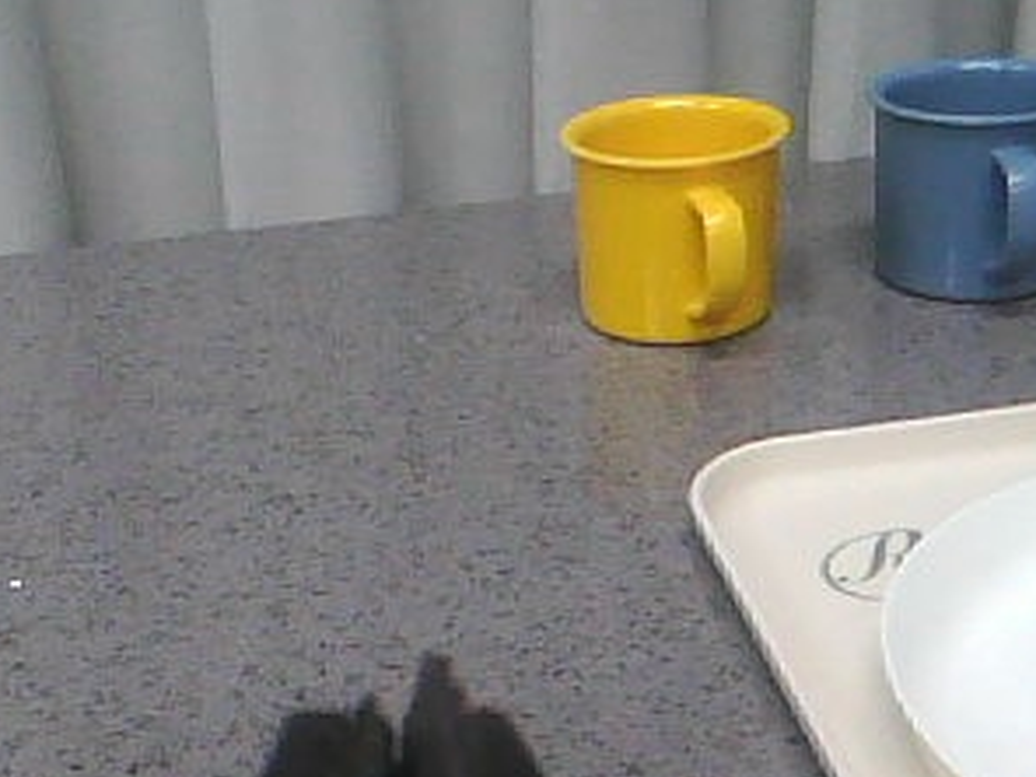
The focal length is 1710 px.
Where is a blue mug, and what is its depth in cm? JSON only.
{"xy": [981, 138], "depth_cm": 56.3}
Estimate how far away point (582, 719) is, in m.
0.40
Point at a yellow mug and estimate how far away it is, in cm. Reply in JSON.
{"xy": [677, 173], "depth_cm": 54.8}
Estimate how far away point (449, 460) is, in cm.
52.1
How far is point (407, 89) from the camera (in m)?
0.73
